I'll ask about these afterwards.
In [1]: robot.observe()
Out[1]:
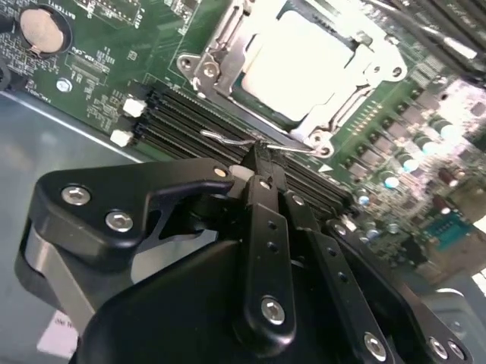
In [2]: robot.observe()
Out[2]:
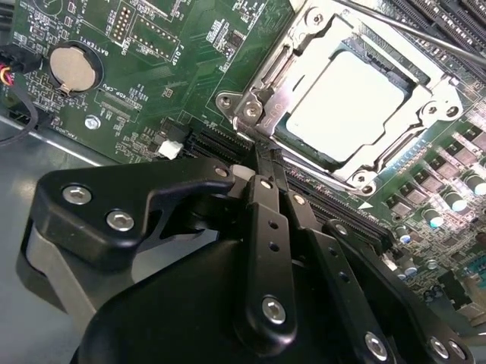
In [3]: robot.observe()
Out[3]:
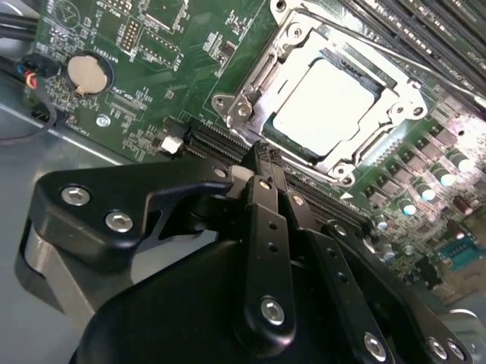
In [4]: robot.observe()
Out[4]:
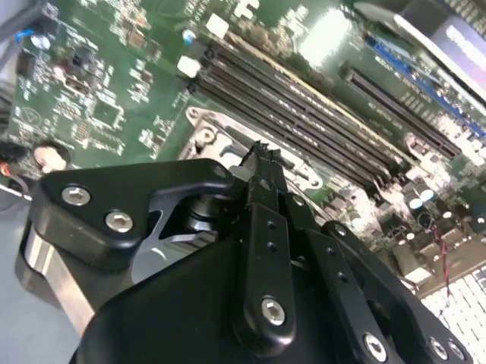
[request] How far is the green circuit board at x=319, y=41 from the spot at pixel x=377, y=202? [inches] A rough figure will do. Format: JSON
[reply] {"result_in": 4}
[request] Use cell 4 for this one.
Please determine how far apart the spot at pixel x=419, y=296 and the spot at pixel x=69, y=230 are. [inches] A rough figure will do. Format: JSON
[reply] {"result_in": 10}
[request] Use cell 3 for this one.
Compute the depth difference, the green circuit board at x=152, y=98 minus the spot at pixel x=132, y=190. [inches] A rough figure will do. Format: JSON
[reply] {"result_in": 3}
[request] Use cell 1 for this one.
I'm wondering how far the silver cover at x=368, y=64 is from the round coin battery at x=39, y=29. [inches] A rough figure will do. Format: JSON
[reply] {"result_in": 6}
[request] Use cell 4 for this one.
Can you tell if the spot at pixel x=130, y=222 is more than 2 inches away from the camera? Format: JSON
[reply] {"result": true}
